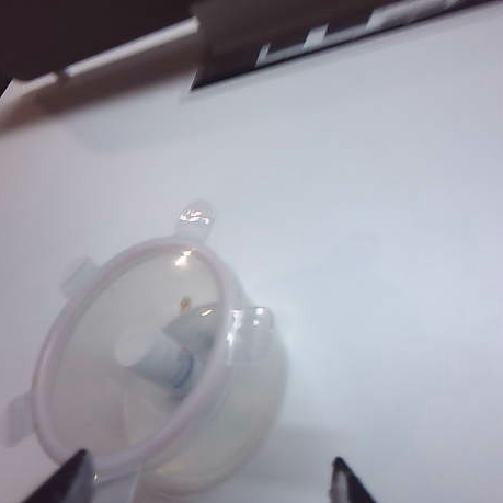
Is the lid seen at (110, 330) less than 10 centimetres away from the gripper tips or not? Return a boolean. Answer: False
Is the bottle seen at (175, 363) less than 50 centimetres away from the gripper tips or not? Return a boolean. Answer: True
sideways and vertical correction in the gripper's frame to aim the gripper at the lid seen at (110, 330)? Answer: Left: 10.3 centimetres; down: 15.2 centimetres
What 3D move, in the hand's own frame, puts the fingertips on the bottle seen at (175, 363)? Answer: Left: 5.1 centimetres; down: 15.8 centimetres; forward: 19.3 centimetres
